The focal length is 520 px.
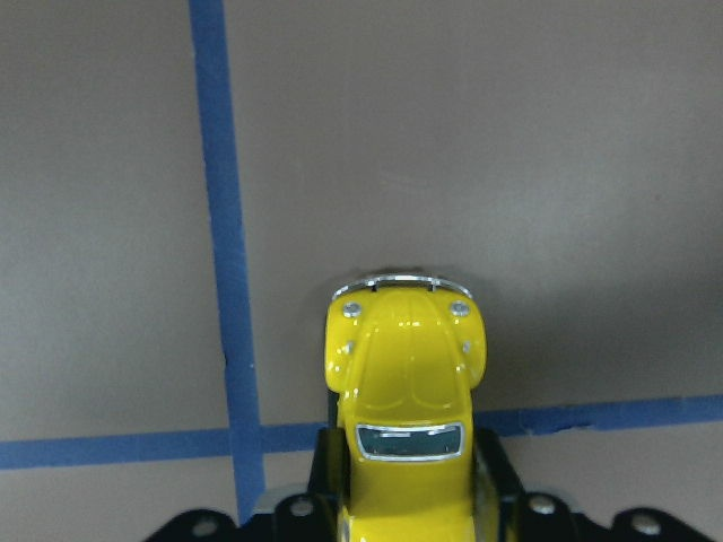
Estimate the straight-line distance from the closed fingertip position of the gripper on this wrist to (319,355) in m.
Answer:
0.043

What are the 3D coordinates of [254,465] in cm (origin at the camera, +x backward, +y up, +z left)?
(-17.6, -6.6, 3.8)

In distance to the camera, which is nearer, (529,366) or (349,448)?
(349,448)

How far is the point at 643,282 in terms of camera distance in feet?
0.576

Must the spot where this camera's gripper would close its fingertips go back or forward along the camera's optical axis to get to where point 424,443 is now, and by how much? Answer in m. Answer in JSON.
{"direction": "back", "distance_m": 0.019}

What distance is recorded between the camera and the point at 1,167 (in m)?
0.157

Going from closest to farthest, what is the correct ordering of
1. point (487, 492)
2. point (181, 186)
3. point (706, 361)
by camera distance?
point (487, 492) < point (181, 186) < point (706, 361)

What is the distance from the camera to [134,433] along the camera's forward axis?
0.172 meters

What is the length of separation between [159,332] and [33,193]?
56mm

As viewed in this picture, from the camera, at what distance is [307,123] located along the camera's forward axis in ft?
0.526

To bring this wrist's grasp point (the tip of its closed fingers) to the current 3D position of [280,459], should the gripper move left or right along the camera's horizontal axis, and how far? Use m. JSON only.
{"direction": "left", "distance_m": 0.041}

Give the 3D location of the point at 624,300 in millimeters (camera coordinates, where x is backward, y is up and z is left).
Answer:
(-176, -10, -87)

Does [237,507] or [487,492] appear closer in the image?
[487,492]

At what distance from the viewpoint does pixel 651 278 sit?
0.176 metres

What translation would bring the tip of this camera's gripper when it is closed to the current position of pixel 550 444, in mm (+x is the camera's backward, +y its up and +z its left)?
(-22, -3, -53)

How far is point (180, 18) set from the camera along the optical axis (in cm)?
15.3

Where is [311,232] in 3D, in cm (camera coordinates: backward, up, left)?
(-16.6, 1.2, 1.8)

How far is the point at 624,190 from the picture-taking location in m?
0.170

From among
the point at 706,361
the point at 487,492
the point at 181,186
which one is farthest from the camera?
the point at 706,361

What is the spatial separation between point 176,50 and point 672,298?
17.8cm

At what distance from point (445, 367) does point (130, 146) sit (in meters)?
0.115

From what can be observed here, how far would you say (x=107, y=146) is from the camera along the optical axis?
158 mm

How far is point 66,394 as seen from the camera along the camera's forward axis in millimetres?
169

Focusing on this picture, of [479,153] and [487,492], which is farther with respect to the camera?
[479,153]

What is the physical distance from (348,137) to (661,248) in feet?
0.362

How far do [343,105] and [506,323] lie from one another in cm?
8.8

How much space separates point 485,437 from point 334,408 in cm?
4.8
